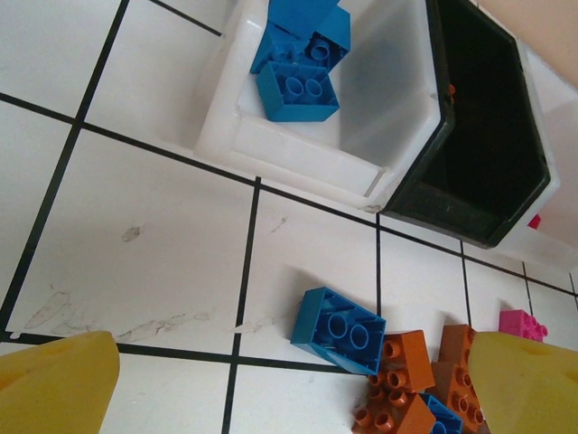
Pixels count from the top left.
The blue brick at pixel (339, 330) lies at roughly 0.197m from the camera.
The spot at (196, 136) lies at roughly 0.207m from the camera.
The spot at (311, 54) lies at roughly 0.259m from the camera.
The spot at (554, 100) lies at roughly 0.361m from the camera.
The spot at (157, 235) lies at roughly 0.179m from the camera.
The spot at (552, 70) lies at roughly 0.333m from the camera.
